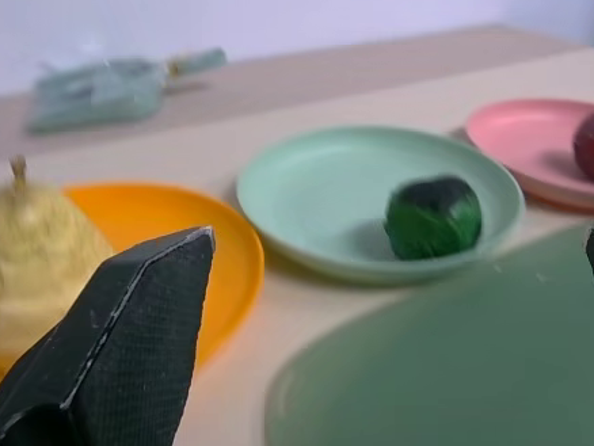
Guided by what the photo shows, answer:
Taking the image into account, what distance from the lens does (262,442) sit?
218 millimetres

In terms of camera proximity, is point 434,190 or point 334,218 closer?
point 434,190

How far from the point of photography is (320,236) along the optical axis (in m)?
0.337

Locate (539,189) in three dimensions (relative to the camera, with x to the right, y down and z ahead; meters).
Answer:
(0.172, -0.024, 0.366)

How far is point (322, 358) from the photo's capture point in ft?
0.832

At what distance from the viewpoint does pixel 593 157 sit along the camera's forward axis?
1.253ft

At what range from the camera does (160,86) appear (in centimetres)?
55.5

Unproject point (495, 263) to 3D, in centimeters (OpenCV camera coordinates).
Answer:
(11.9, 2.5, 31.4)

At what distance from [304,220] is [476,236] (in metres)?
0.112

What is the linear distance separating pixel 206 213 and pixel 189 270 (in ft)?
0.847

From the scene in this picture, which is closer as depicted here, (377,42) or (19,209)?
(19,209)

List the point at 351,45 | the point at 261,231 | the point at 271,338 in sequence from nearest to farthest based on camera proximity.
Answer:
the point at 271,338
the point at 261,231
the point at 351,45

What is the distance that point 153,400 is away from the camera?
7.7 centimetres

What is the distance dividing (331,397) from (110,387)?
0.591ft

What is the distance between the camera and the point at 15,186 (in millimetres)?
228

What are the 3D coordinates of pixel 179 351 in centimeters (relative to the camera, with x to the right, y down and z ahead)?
(-1.8, 2.0, 8.6)

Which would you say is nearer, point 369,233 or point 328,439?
point 328,439

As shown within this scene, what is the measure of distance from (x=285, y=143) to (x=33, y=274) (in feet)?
0.740

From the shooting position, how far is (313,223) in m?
0.350

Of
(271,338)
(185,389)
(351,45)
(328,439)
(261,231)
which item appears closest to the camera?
(185,389)

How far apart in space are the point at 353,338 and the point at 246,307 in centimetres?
5.4

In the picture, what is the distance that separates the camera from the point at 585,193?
0.349m

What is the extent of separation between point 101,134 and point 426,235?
330mm
